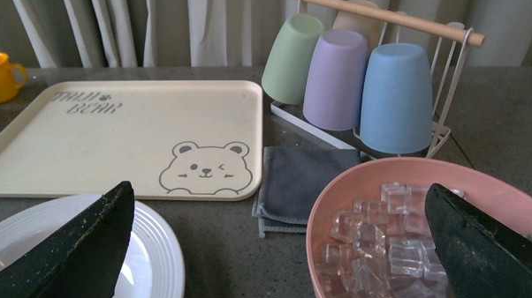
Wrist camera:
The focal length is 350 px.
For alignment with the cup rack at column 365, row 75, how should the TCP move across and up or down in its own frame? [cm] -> 11.6 cm right, then 8.6 cm down.
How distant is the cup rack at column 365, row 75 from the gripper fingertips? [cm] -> 31.3 cm.
